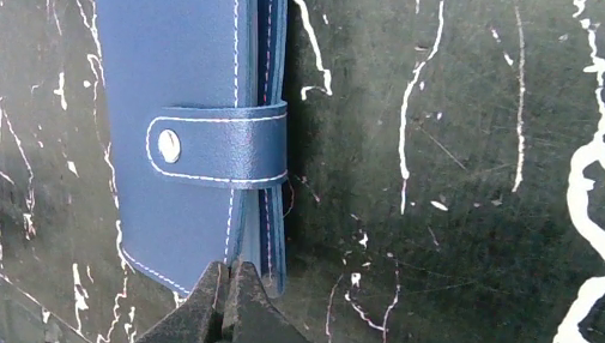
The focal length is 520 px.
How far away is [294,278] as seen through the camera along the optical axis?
0.172 meters

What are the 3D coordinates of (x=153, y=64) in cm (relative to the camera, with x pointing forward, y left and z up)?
(15.2, 4.4, 3.1)

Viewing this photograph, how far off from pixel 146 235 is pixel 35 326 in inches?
6.99

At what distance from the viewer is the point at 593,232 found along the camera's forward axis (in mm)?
121

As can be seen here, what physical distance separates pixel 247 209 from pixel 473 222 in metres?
0.062

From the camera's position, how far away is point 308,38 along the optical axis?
0.150 meters

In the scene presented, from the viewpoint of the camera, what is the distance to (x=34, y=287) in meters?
0.284

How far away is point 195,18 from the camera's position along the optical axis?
5.49 inches

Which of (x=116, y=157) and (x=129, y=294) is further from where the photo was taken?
(x=129, y=294)

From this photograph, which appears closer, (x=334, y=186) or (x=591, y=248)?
(x=591, y=248)

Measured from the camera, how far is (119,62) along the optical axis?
6.29 inches

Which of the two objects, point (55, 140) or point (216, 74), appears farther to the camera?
point (55, 140)

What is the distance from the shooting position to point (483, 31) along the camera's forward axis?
0.125 m

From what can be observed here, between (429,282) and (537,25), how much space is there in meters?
0.070

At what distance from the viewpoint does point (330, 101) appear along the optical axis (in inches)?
5.94

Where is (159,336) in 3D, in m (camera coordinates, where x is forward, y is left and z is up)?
(0.086, 0.025, -0.029)

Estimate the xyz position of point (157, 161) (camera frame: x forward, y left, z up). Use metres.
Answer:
(0.157, 0.045, 0.003)

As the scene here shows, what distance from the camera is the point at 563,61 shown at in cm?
11.8

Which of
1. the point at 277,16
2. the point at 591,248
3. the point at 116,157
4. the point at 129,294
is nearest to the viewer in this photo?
the point at 591,248

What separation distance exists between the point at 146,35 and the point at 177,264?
73 millimetres

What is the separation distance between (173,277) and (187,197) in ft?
0.111

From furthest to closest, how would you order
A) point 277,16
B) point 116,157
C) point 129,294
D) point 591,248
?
point 129,294, point 116,157, point 277,16, point 591,248

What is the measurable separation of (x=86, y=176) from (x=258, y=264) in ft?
0.362
